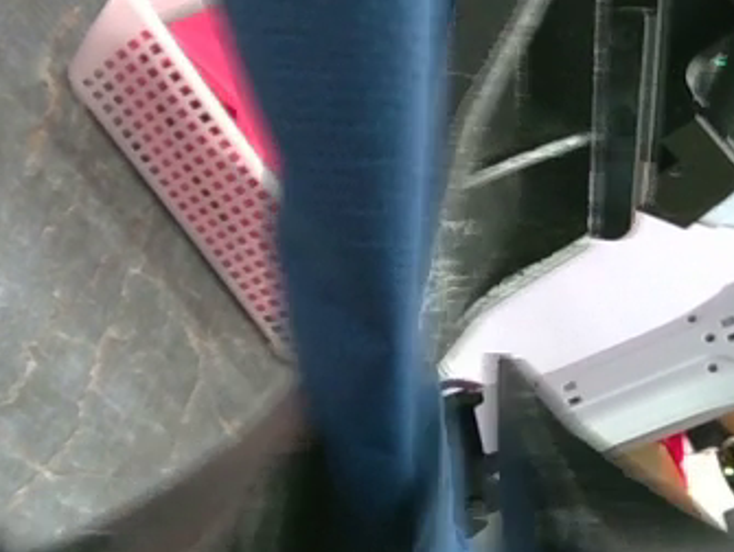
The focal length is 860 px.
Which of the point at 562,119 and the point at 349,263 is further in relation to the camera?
the point at 562,119

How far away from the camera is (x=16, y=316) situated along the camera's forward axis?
48.6 centimetres

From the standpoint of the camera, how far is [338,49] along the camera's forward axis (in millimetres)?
84

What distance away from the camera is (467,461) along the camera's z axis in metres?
0.579

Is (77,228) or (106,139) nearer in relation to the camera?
(77,228)

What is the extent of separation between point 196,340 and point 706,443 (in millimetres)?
1247

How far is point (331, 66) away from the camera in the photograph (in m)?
0.085

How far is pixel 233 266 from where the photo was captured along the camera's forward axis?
641mm

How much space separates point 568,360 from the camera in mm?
914

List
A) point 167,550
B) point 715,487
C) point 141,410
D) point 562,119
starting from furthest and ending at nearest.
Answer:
point 715,487, point 141,410, point 562,119, point 167,550

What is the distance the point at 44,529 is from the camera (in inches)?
17.31

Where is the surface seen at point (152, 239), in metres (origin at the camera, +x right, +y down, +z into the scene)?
(-0.150, -0.026, 0.616)

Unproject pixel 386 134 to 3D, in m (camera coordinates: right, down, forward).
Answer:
(0.002, -0.014, 0.088)

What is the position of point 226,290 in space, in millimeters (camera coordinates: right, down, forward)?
(-106, 11, 662)

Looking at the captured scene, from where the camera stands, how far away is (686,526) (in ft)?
0.269

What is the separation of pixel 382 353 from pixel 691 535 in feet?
0.126

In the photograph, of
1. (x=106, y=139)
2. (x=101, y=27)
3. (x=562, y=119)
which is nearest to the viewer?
(x=562, y=119)

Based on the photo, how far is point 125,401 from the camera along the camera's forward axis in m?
0.524

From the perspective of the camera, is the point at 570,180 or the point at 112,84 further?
the point at 112,84

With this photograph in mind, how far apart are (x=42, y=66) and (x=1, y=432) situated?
0.897ft

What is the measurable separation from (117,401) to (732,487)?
132.2 centimetres

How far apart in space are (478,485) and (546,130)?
0.435 meters

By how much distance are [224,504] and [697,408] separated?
22.14 inches
